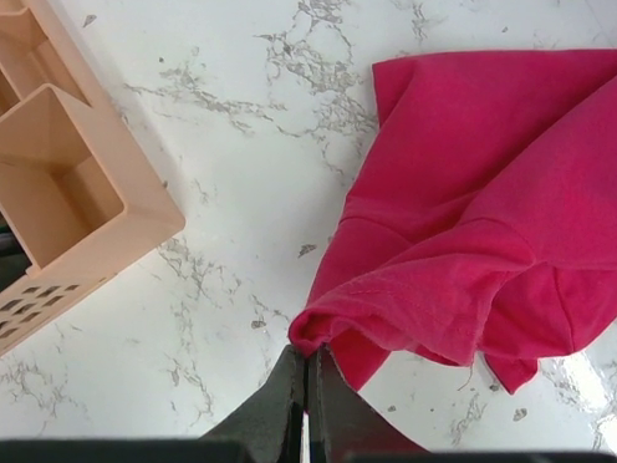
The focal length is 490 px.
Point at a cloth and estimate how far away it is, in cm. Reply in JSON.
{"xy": [525, 173], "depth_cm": 26.9}
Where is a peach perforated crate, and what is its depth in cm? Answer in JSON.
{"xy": [83, 201], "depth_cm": 35.2}
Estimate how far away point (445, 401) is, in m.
0.334
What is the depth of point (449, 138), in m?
0.302
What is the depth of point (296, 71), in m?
0.335
